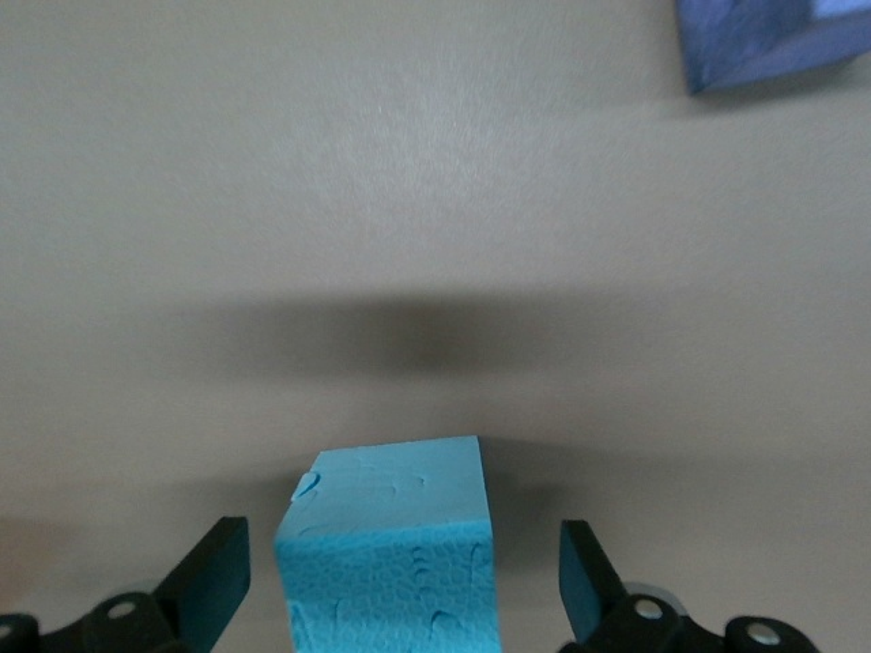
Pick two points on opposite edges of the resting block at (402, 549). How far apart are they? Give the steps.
Actual size: about 5.7 cm
Endpoints: (277, 559), (492, 543)
Size in the image = sqrt((492 - 277)^2 + (559 - 543)^2) = 216 px
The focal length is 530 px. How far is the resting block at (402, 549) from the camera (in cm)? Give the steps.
Depth = focal length * actual size / size in the image = 530 * 5.7 / 216 = 14.0 cm
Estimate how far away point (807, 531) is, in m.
0.204
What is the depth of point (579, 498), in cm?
20.1
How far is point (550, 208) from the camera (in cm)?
18.2
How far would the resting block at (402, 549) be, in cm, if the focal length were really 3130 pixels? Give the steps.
Depth = focal length * actual size / size in the image = 3130 * 5.7 / 216 = 82.6 cm
